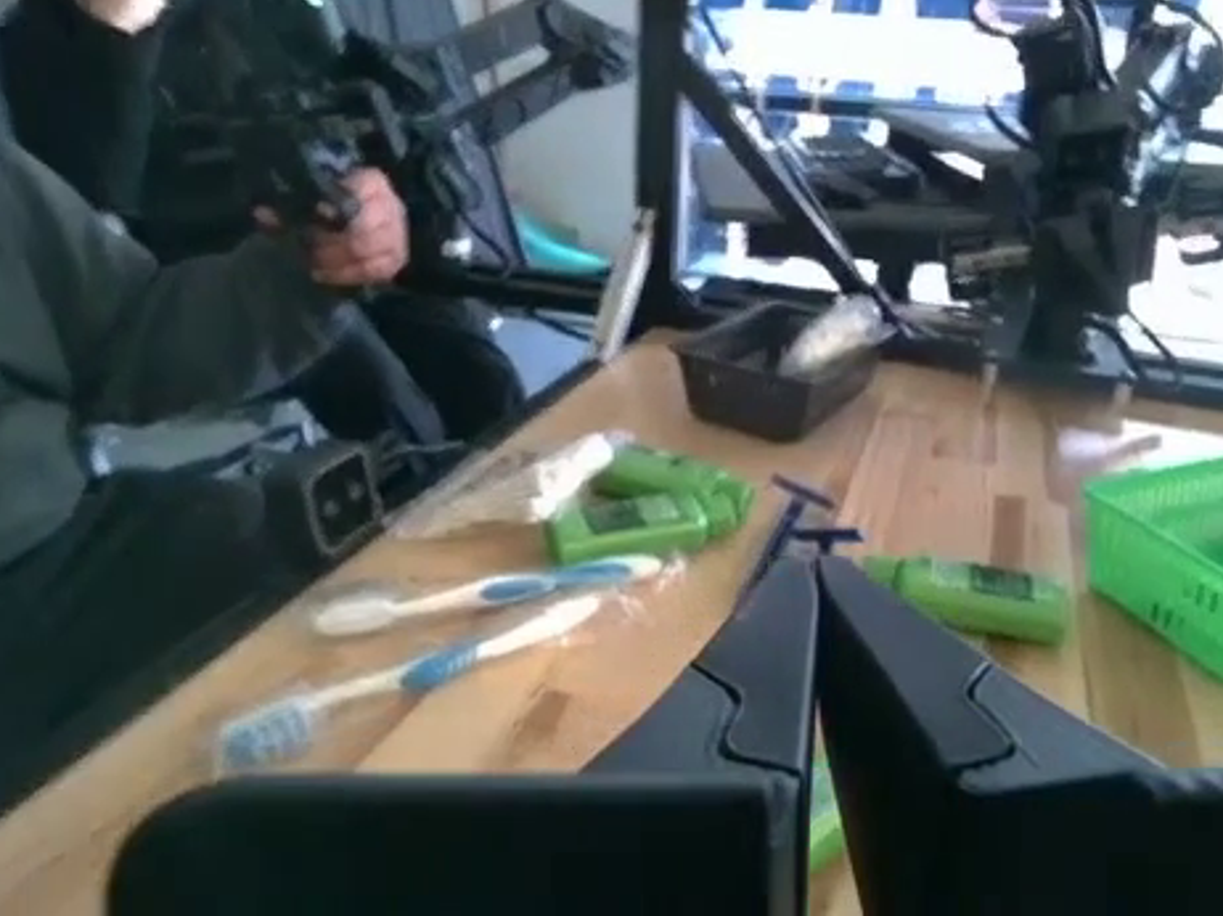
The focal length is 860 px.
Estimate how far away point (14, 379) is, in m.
0.673
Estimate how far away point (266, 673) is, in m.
0.359
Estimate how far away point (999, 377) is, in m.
0.741
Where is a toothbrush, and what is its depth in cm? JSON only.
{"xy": [363, 612], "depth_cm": 39.1}
